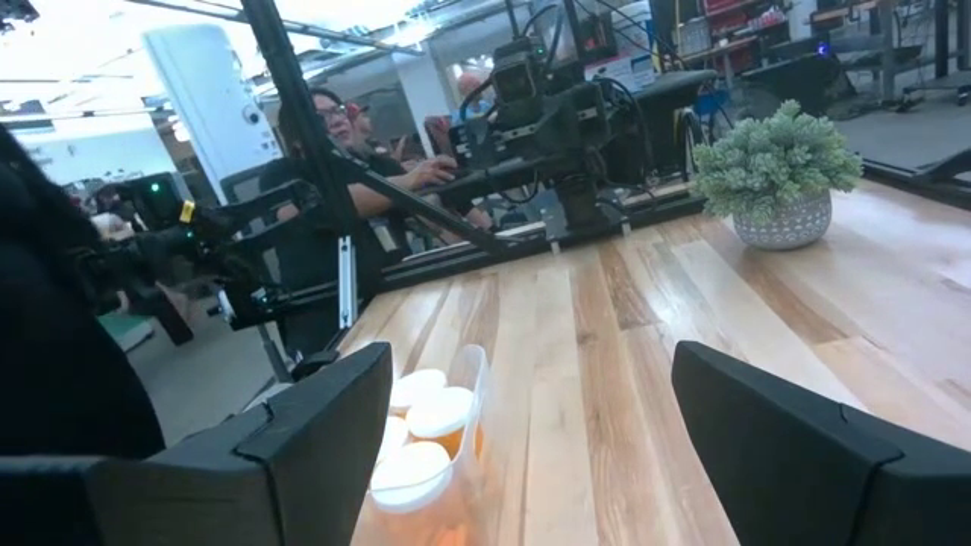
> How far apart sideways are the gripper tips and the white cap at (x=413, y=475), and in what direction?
For the white cap at (x=413, y=475): 5.1cm left.
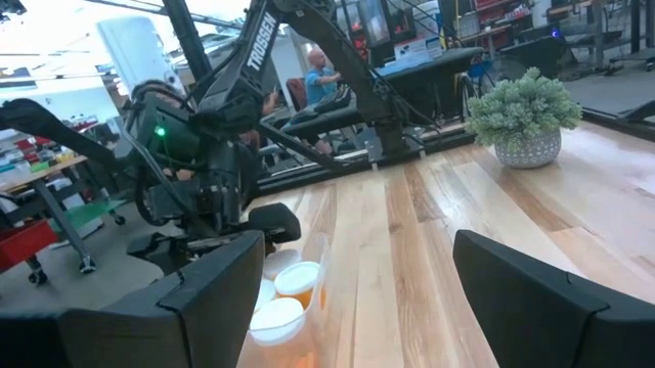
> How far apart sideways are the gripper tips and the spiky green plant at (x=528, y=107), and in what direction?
For the spiky green plant at (x=528, y=107): 26.1cm right.
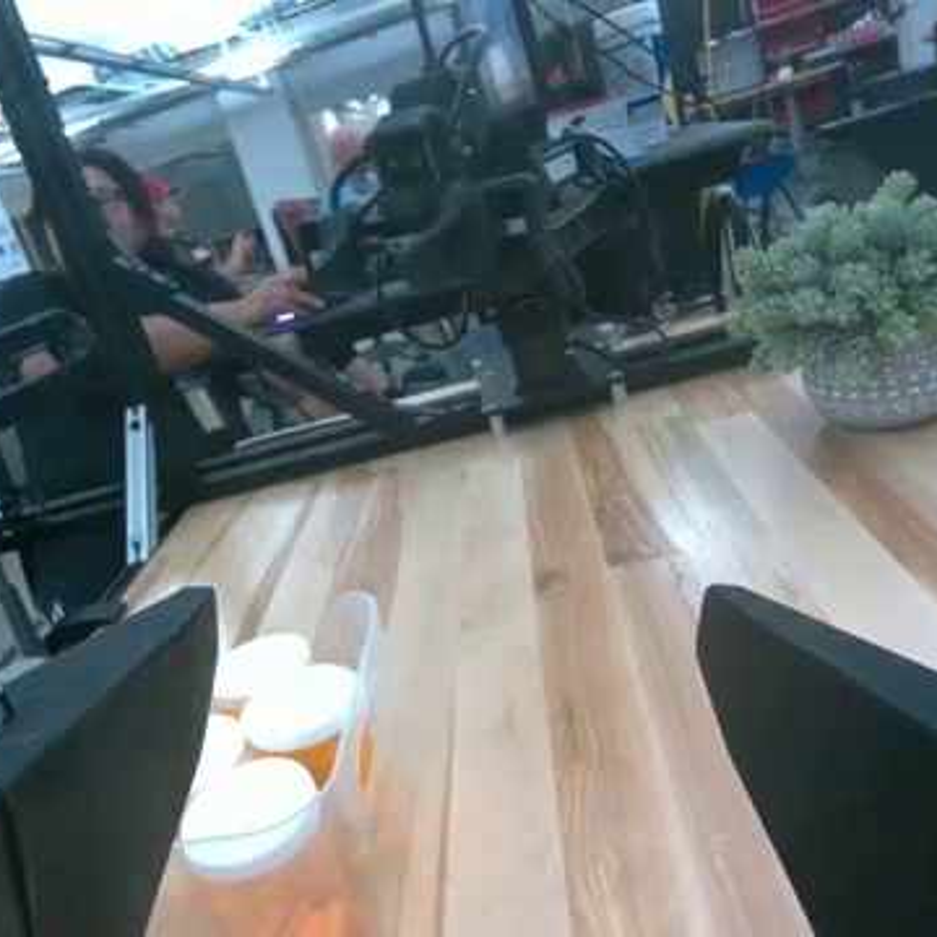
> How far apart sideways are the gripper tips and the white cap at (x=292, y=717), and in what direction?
For the white cap at (x=292, y=717): 4.3cm left.
